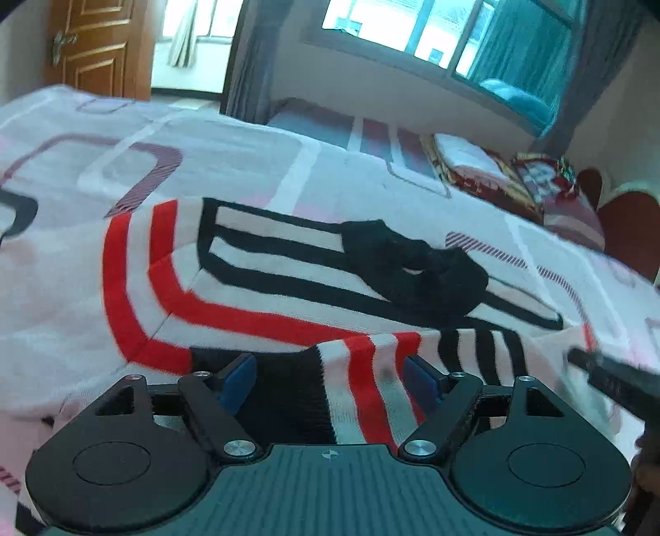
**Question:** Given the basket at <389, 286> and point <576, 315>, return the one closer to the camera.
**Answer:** No basket in view, so I can't say.

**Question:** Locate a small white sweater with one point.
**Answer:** <264, 264>

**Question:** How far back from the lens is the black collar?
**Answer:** 26.0 centimeters

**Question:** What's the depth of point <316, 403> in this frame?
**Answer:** 15.9 centimeters

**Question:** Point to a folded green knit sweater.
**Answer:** There isn't a folded green knit sweater in this view.

